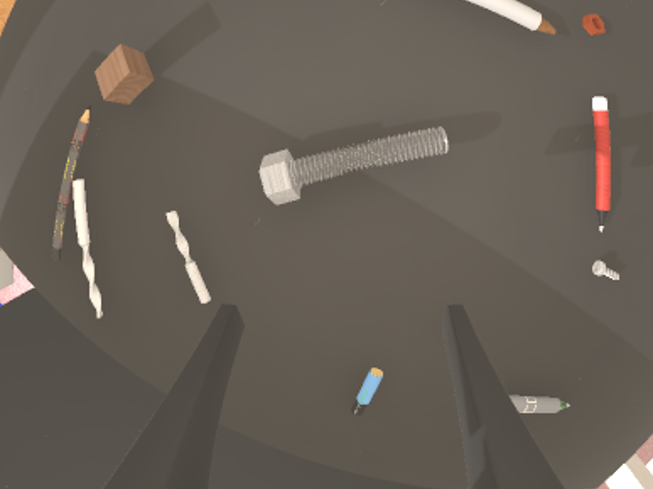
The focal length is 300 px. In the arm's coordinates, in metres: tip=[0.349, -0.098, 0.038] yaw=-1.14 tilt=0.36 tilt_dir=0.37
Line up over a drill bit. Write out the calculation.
Drill bit: at (191, 263)
Spot straight below the gripper: (347, 251)
Error right in the picture ≈ -0.105 m
Error up in the picture ≈ -0.006 m
Picture right, in the arm's axes = (cos(yaw), sin(yaw)) = (cos(-1.14), sin(-1.14)) = (0.418, -0.909)
Picture up, in the arm's axes = (-sin(yaw), cos(yaw)) = (0.909, 0.418)
Move = error right · picture right + error up · picture up = -0.105 · (0.418, -0.909) + (-0.006) · (0.909, 0.418) = (-0.049, 0.093) m
New position = tip + move = (0.349, -0.098) + (-0.049, 0.093) = (0.300, -0.005) m
Length of the move = √((-0.049)² + 0.093²) = 0.105 m
Lined up before the move (within 0.02 m)? 0.105 ≥ 0.02, so no
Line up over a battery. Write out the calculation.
Battery: at (366, 392)
Spot straight below the gripper: (347, 251)
Error right in the picture ≈ 0.011 m
Error up in the picture ≈ -0.104 m
Picture right, in the arm's axes = (cos(yaw), sin(yaw)) = (cos(-1.14), sin(-1.14)) = (0.418, -0.909)
Picture up, in the arm's axes = (-sin(yaw), cos(yaw)) = (0.909, 0.418)
Move = error right · picture right + error up · picture up = 0.011 · (0.418, -0.909) + (-0.104) · (0.909, 0.418) = (-0.090, -0.053) m
New position = tip + move = (0.349, -0.098) + (-0.090, -0.053) = (0.259, -0.151) m
Length of the move = √((-0.090)² + (-0.053)²) = 0.104 m
Lined up before the move (within 0.02 m)? 0.104 ≥ 0.02, so no
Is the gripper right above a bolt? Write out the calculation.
Bolt: at (328, 164)
Spot straight below the gripper: (347, 251)
Error right in the picture ≈ -0.008 m
Error up in the picture ≈ 0.053 m
Picture right, in the arm's axes = (cos(yaw), sin(yaw)) = (cos(-1.14), sin(-1.14)) = (0.418, -0.909)
Picture up, in the arm's axes = (-sin(yaw), cos(yaw)) = (0.909, 0.418)
Move = error right · picture right + error up · picture up = -0.008 · (0.418, -0.909) + 0.053 · (0.909, 0.418) = (0.045, 0.029) m
New position = tip + move = (0.349, -0.098) + (0.045, 0.029) = (0.394, -0.069) m
Length of the move = √(0.045² + 0.029²) = 0.054 m
Lined up (within 0.02 m)? 0.054 ≥ 0.02, so no
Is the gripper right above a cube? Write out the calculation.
Cube: at (124, 75)
Spot straight below the gripper: (347, 251)
Error right in the picture ≈ -0.138 m
Error up in the picture ≈ 0.123 m
Picture right, in the arm's axes = (cos(yaw), sin(yaw)) = (cos(-1.14), sin(-1.14)) = (0.418, -0.909)
Picture up, in the arm's axes = (-sin(yaw), cos(yaw)) = (0.909, 0.418)
Move = error right · picture right + error up · picture up = -0.138 · (0.418, -0.909) + 0.123 · (0.909, 0.418) = (0.054, 0.177) m
New position = tip + move = (0.349, -0.098) + (0.054, 0.177) = (0.403, 0.079) m
Length of the move = √(0.054² + 0.177²) = 0.185 m
Lined up (within 0.02 m)? 0.185 ≥ 0.02, so no
